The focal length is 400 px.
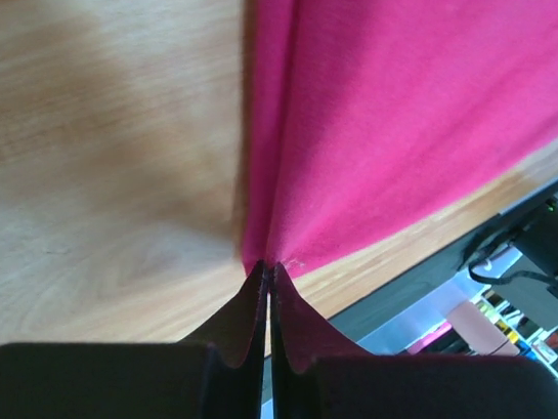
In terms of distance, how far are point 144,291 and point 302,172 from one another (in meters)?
0.067

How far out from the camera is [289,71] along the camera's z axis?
0.100m

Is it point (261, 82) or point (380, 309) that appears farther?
point (380, 309)

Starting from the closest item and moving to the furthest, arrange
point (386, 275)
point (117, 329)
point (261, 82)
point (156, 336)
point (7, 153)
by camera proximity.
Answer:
point (7, 153) → point (261, 82) → point (117, 329) → point (156, 336) → point (386, 275)

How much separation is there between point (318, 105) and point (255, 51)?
0.025 meters

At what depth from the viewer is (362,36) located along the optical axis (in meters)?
0.099

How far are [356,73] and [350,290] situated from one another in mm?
203

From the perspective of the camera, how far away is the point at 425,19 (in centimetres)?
10.7

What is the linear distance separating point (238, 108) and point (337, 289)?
0.187 m

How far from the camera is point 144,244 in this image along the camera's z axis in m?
0.117

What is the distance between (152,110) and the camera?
87 millimetres

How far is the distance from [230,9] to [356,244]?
0.438ft

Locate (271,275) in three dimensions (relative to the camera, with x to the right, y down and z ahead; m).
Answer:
(-0.002, 0.022, 0.132)

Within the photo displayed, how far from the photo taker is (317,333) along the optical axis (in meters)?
0.085

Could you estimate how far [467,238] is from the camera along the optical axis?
14.88 inches

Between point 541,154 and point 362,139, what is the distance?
9.92 inches

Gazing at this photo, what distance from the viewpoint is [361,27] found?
0.318 feet

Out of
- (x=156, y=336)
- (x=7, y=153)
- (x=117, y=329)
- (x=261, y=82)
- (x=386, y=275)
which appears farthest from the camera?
(x=386, y=275)

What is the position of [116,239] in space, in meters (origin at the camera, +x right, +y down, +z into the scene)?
(-0.045, 0.008, 0.108)

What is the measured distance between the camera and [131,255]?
0.117 meters

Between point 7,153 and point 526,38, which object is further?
point 526,38

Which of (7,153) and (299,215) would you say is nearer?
(7,153)

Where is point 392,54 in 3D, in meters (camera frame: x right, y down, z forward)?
(0.031, -0.042, 0.111)
